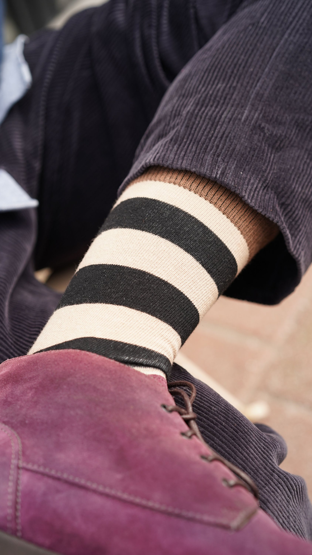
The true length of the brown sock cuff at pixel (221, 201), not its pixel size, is 92 millimetres.
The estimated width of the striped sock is 87 millimetres.
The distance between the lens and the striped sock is 432 millimetres.
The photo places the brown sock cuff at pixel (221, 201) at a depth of 451 millimetres.
